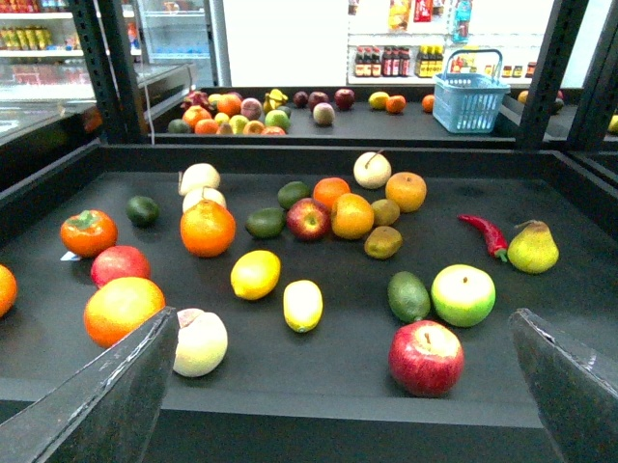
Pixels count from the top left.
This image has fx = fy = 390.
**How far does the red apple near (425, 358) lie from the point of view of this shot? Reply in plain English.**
It's 415 mm away.

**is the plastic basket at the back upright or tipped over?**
The basket is standing upright.

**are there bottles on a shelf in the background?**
Yes, there are bottles lined up on a shelf at the back.

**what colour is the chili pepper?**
red

